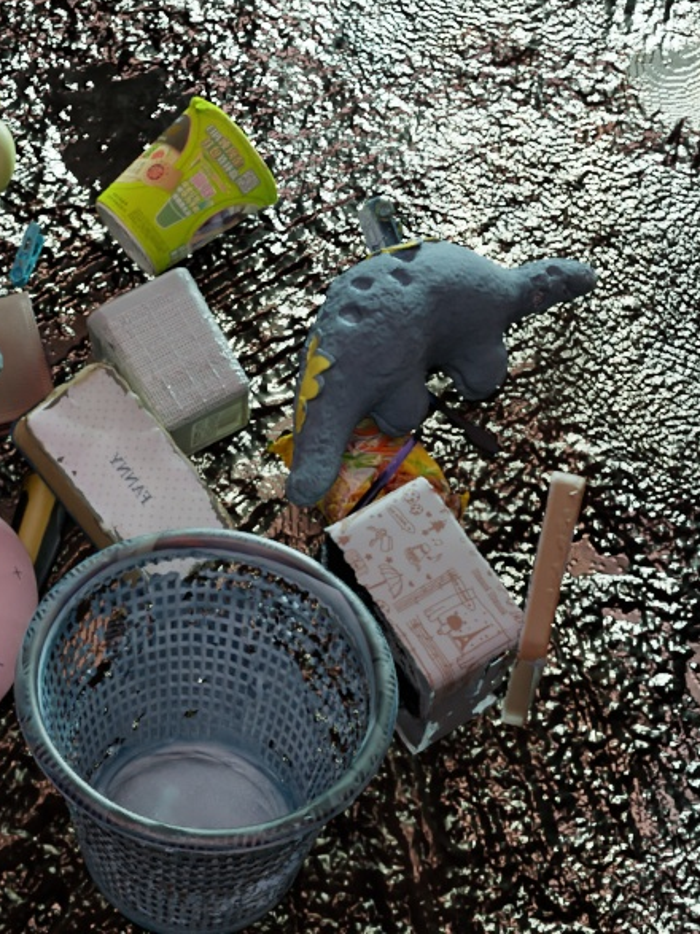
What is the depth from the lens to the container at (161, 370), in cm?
113.6
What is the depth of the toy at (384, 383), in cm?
110.9
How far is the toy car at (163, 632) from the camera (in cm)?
106.3
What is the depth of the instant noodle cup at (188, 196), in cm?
120.6
